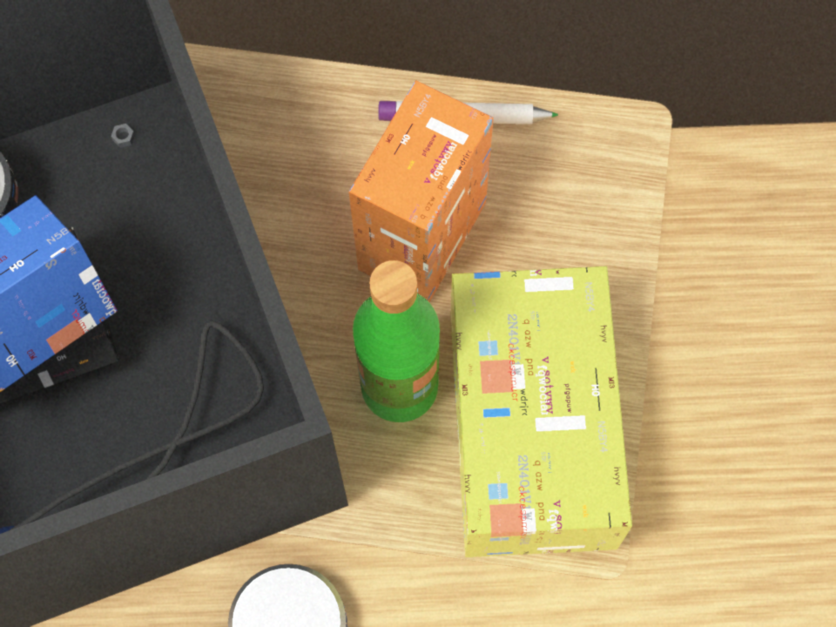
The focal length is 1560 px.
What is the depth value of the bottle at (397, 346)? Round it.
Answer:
Approximately 1.04 m
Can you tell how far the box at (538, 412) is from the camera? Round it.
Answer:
Approximately 1.10 m
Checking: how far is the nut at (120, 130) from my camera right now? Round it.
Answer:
Approximately 1.27 m
